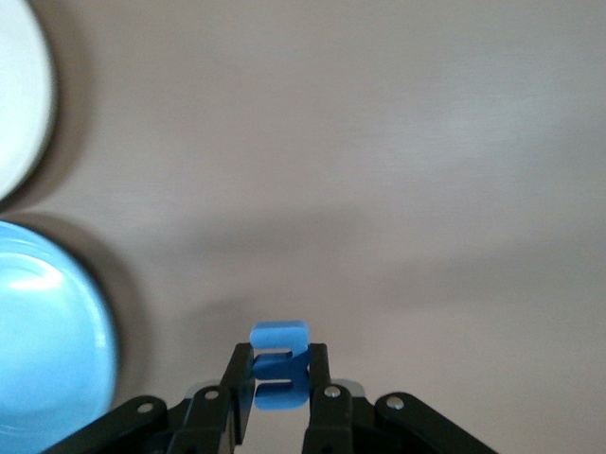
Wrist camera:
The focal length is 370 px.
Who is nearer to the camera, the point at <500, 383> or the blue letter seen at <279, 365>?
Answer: The blue letter seen at <279, 365>
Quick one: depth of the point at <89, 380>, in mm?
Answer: 281 mm
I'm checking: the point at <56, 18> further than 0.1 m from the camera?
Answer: Yes
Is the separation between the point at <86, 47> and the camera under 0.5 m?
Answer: Yes
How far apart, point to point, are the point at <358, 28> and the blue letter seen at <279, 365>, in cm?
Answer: 22.1 cm
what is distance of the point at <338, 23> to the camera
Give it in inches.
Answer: 9.7 in
